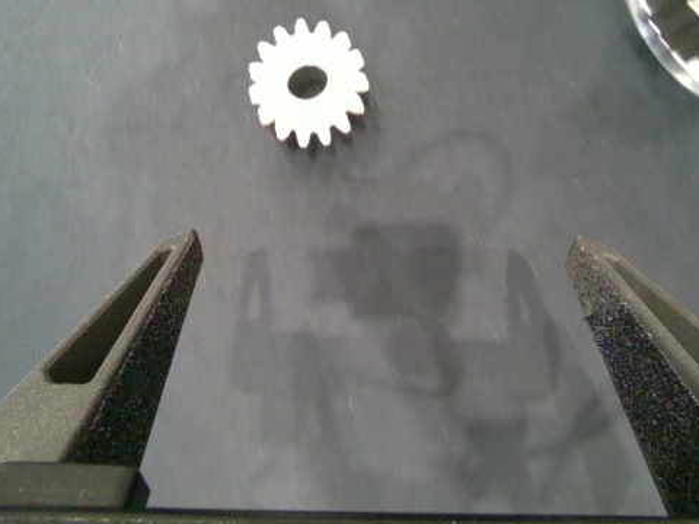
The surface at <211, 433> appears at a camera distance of 20.4 centimeters.
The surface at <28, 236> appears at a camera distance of 20.2 centimeters.
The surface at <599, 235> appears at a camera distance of 19.5 centimeters.
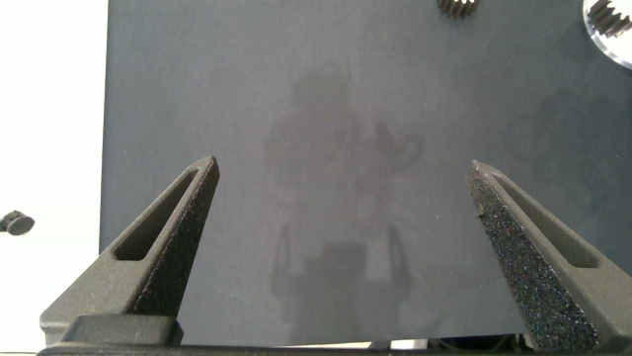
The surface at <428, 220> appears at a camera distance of 31.7 centimeters.
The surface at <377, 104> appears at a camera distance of 34.1 centimeters.
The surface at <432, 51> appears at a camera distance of 34.7 centimeters.
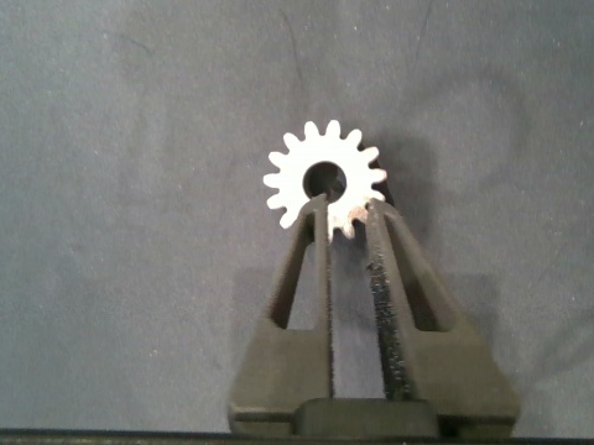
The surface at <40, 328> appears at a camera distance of 18.9 centimeters.
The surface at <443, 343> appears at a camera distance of 7.4 centimeters.
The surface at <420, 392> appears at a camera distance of 6.8 centimeters.
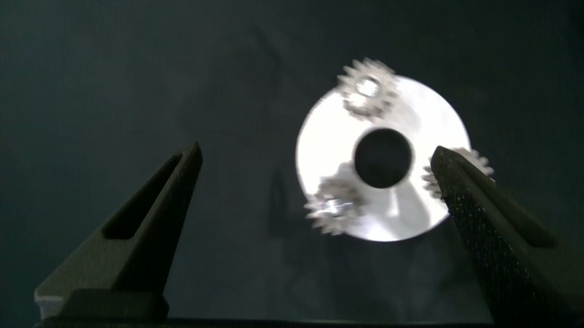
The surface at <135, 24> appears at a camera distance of 28.0 centimeters.
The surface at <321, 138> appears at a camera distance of 24.5 centimeters.
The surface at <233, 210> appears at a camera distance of 26.6 centimeters.
